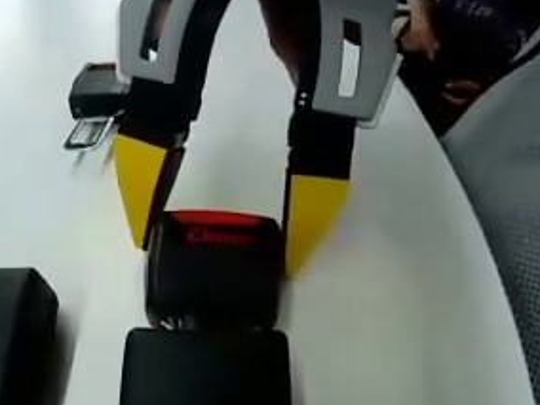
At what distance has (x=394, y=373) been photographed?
0.15 meters

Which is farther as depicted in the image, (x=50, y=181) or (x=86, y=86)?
(x=86, y=86)

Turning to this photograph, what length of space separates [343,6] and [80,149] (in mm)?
164

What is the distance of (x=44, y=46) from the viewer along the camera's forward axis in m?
0.32

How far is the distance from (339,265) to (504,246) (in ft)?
0.38

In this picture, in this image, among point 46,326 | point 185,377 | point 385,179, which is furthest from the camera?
point 385,179

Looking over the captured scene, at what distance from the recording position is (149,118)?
152 millimetres

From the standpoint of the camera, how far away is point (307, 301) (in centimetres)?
16.6

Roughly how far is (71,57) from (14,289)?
25.6cm

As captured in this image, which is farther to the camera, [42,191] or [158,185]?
[42,191]

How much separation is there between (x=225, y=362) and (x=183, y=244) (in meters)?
0.05

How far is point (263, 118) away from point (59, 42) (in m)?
0.23

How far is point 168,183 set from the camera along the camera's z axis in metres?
0.17

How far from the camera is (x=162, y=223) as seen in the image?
15.3 cm

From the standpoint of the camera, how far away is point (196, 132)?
9.33 inches

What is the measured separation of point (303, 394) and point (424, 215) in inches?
4.92

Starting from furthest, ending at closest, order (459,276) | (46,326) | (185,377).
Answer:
(459,276), (46,326), (185,377)

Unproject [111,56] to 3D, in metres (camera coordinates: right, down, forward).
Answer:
(-0.127, -0.129, 0.307)

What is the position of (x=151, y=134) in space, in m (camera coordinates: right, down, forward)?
(-0.045, -0.028, 0.152)

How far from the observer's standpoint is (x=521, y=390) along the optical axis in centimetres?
15.0

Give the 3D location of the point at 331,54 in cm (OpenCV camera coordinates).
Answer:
(2.3, -5.3, 13.7)

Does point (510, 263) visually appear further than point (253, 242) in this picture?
Yes

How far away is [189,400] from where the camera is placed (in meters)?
0.10
